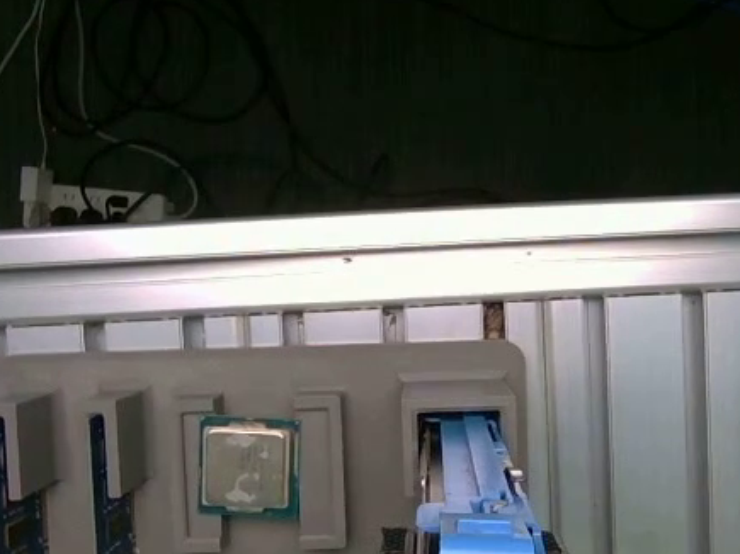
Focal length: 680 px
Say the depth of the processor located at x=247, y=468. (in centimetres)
Approximately 25.4 cm

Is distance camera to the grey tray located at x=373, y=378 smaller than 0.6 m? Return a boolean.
True

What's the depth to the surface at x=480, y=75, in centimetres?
Approximately 108.8 cm

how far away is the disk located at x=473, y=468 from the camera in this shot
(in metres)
Approximately 0.175 m

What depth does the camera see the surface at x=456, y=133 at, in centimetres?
Approximately 109.2 cm

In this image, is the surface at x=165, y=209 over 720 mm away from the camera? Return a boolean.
True

